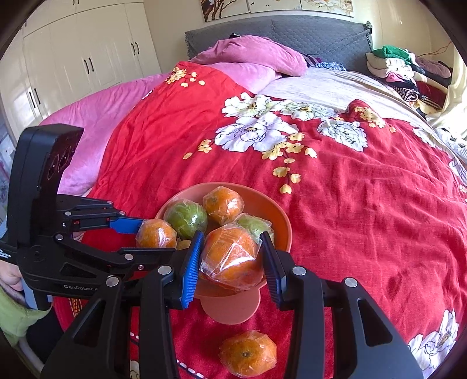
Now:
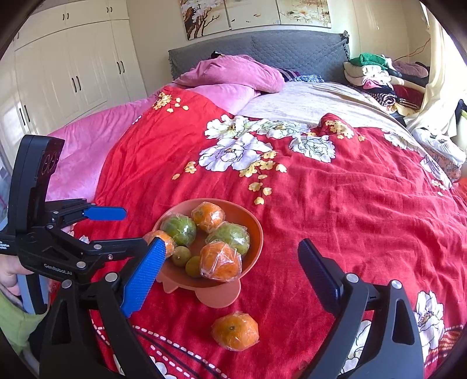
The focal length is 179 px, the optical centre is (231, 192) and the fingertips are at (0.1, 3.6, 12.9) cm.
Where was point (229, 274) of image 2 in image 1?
[245, 279]
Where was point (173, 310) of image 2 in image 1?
[174, 320]
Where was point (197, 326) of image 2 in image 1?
[201, 340]
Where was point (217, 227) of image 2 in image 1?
[234, 220]
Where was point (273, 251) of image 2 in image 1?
[302, 254]
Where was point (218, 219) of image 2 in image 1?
[235, 209]
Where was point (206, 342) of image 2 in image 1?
[210, 359]
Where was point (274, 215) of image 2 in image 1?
[303, 208]
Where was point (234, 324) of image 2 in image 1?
[249, 349]
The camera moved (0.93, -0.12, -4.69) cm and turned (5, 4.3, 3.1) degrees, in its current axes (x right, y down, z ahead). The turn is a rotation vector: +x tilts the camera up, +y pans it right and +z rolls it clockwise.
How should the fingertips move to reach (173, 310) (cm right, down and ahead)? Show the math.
Match in image 1: (174, 320)
Lens distortion: large, but it mostly cancels out here
Corrected for the turn = (174, 320) rotated by (-5, -4.3, -3.1) degrees = (162, 353)
Disparity in y = 353 - 310 = 43 px
Pixels from centre = 353 - 192 = 161 px
Depth = (focal length * move down - pixels from centre * move ahead) / disparity = (179 * (-0.12) - 161 * (-4.69)) / 43 = (-21.48 - (-755.09)) / 43 = 733.61 / 43 = 17.1 cm
Right of the camera ~ -6.9 cm
Down from the camera ~ 14.2 cm
From the fingertips = (right, down, depth) - fingertips = (-6.9, 14.2, 17.1) - (0.1, 3.6, 12.9) = (-7.0, 10.6, 4.2) cm
Between the fingers? no
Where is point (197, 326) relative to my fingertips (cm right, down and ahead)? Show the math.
Match in image 1: (201, 340)
Lens distortion: too large to triangulate
Depth by eye ~ 14.8 cm
Right of the camera ~ -3.6 cm
Down from the camera ~ 14.2 cm
From the fingertips = (right, down, depth) - fingertips = (-3.6, 14.2, 14.8) - (0.1, 3.6, 12.9) = (-3.7, 10.6, 1.9) cm
Between the fingers? no
